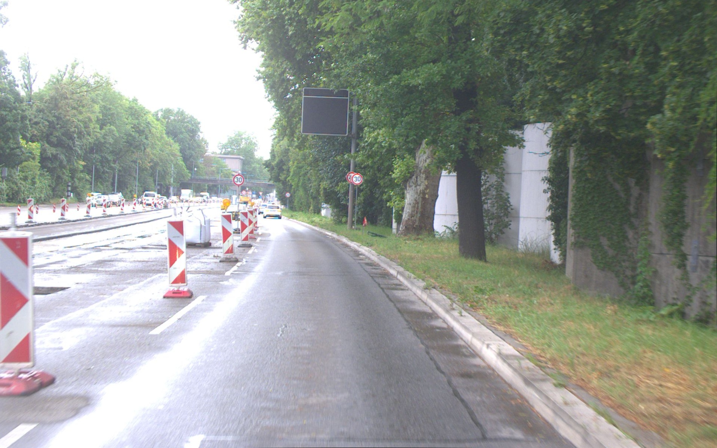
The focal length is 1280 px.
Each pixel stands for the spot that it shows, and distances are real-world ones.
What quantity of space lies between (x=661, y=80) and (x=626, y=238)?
254 inches

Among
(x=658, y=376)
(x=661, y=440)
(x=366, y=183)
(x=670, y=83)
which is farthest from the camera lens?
(x=366, y=183)

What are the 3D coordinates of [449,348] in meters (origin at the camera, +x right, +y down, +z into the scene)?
(0.98, 1.35, 13.43)

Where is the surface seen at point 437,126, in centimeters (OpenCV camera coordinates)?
(195, -222, 3061)

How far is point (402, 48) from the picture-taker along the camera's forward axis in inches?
1242

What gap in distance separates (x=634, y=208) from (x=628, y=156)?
6.45 ft

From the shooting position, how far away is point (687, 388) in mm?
9648

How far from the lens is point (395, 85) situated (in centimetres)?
3069

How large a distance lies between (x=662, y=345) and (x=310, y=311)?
21.7 feet

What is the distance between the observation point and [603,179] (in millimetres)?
25174

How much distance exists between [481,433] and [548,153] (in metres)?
33.0

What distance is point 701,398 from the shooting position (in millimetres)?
9144

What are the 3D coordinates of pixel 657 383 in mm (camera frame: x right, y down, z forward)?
(2315, 1251, 9822)

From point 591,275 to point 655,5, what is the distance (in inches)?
234

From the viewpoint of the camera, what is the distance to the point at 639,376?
10360 mm

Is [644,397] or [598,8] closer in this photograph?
[644,397]

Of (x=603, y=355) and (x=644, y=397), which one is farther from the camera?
(x=603, y=355)

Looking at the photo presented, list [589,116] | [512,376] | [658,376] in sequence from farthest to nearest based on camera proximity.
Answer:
[589,116] → [512,376] → [658,376]

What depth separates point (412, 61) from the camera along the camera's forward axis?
31.5 meters

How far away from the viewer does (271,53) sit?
2589 inches

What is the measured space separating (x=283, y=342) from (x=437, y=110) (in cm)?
1730

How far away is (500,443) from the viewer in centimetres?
827
